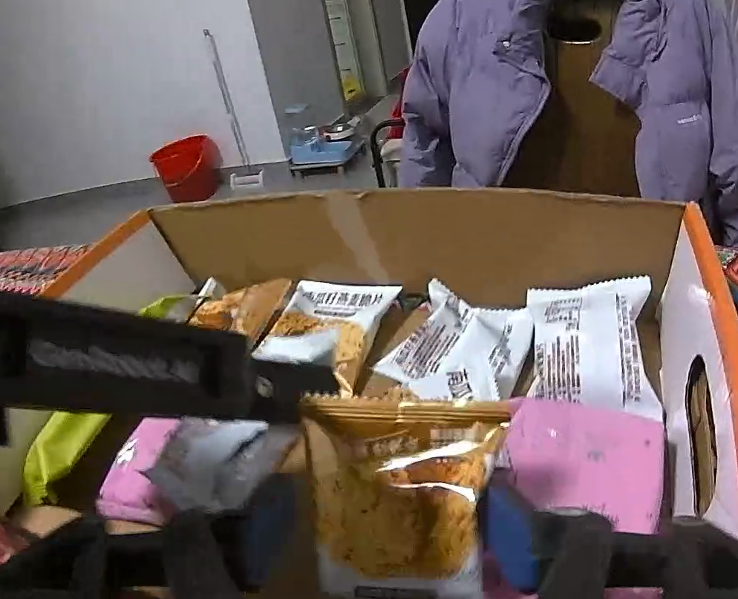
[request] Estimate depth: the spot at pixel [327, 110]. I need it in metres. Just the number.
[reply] 3.105
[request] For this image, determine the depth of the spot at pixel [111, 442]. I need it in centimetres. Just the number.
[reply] 25.7
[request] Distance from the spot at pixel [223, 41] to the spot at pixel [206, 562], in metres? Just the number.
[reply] 2.770
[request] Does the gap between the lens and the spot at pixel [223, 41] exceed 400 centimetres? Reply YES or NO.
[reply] NO
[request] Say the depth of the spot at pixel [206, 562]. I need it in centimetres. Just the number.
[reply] 7.4
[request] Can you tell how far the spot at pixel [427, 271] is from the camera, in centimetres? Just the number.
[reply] 30.1
